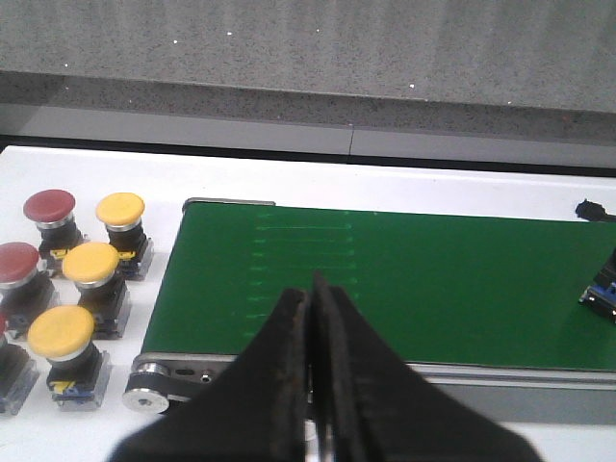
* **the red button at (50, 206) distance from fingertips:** 35 centimeters.
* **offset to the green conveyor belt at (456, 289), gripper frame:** 12 centimeters right, 11 centimeters down, 22 centimeters forward.
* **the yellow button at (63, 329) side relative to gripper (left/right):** Left.
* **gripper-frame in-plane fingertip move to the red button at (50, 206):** 21 centimeters left, 6 centimeters down.
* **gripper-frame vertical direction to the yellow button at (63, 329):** Down.
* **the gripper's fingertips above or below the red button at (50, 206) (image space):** Below.
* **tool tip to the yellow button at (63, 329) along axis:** 16 centimeters.
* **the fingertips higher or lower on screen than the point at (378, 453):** Higher.
